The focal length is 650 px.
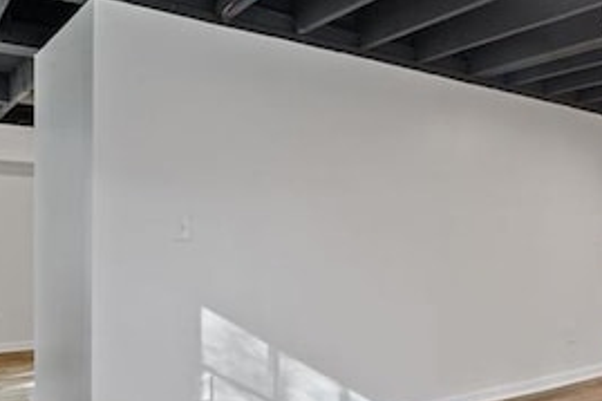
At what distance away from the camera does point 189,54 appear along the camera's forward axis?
375 cm

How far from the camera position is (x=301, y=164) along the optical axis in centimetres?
402

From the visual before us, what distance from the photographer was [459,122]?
15.6 ft

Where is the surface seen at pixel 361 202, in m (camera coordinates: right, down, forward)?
(0.41, 0.02, 4.24)

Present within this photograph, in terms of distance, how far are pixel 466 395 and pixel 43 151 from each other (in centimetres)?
324

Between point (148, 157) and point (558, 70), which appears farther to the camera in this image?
point (558, 70)

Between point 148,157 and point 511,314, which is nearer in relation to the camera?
point 148,157

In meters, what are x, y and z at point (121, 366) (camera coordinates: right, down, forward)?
(-0.86, 0.84, 3.49)

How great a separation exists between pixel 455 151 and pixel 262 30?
1.65 meters

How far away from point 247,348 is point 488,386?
2052 millimetres

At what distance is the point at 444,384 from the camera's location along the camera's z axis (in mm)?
4524

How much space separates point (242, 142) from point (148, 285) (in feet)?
3.06

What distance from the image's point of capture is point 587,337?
5.35 meters

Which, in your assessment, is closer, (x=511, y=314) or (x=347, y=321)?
(x=347, y=321)

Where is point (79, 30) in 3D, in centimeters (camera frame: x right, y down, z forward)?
(-108, -86, 376)

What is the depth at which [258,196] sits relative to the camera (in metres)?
3.87

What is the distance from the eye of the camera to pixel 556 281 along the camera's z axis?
5186 mm

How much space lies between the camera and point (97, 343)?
3.46 m

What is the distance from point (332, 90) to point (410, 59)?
27.3 inches

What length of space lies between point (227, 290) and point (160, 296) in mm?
354

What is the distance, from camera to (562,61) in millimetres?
4546
